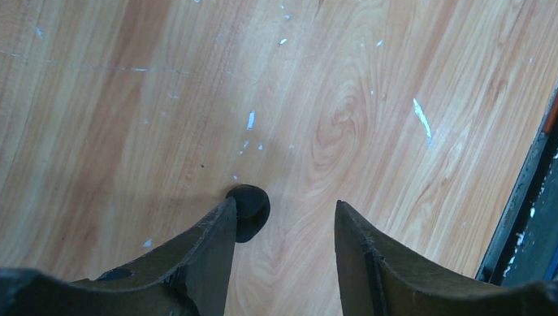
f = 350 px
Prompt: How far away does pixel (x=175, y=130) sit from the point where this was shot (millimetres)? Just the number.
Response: 148

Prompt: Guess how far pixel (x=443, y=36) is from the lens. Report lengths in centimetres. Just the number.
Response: 19.7

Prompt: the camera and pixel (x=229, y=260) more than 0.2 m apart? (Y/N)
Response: N

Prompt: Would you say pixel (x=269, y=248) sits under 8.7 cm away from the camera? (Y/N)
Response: N

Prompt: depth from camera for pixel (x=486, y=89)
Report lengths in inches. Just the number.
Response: 8.7

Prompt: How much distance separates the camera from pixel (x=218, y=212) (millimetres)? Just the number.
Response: 123

